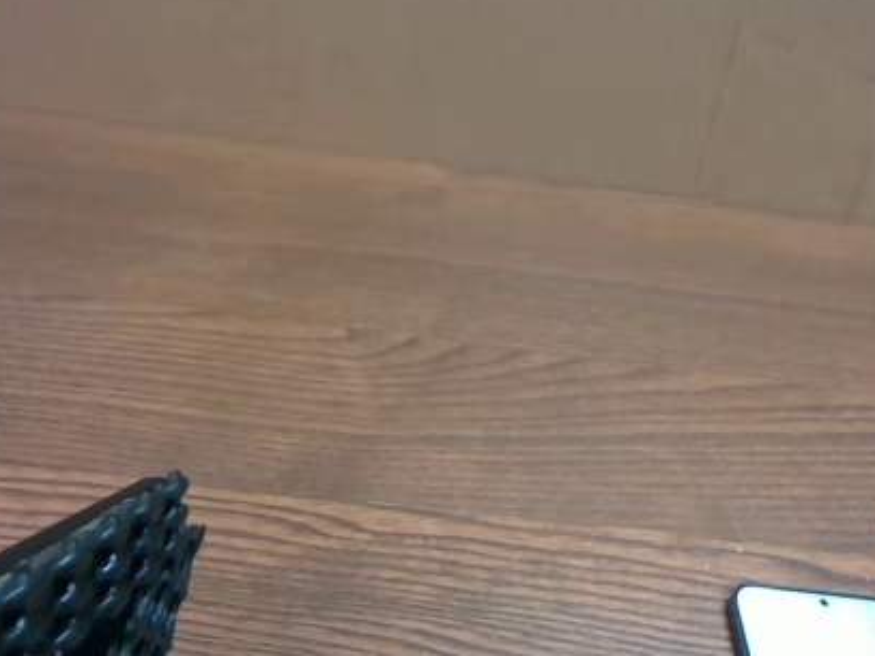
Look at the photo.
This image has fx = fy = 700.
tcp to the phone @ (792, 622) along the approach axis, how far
11.3 centimetres along the approach axis.
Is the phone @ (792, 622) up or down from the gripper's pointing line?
It's down.
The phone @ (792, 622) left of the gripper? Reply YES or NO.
NO
